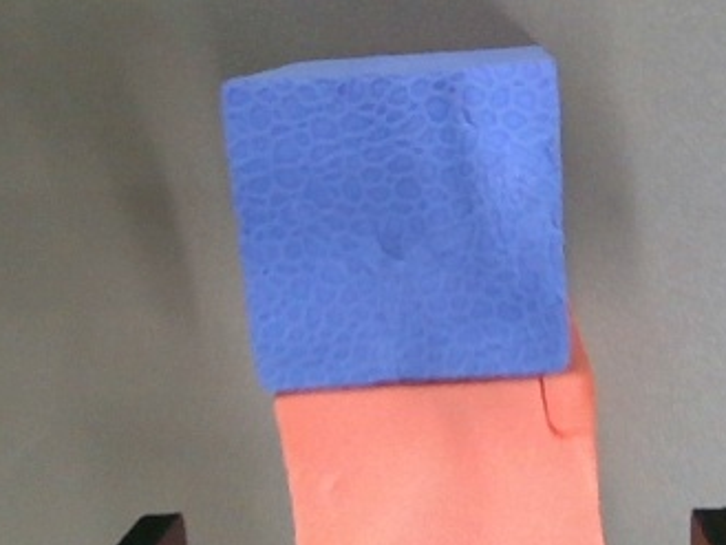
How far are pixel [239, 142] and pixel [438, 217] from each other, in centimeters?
roughly 3.7 cm

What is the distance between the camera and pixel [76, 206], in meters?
It's about 0.237 m away.

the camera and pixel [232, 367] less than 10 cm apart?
No.

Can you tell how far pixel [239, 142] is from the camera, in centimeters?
Around 15.4 cm.

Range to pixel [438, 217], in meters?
Estimated at 0.151 m.

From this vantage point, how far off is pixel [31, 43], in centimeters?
Depth: 22.7 cm.

